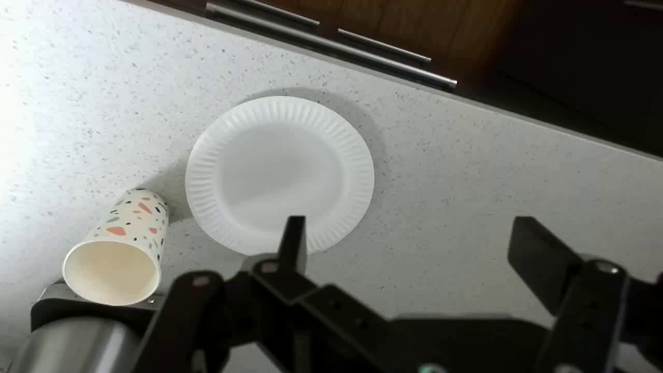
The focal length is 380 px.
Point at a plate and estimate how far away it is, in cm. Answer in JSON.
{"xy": [280, 171], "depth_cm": 46.1}
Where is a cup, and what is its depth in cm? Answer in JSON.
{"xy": [133, 225], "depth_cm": 38.5}
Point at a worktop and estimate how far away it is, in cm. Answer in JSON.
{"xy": [441, 187], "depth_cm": 51.1}
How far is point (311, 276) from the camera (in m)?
0.566
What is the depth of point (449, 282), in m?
0.615
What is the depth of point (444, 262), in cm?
58.7
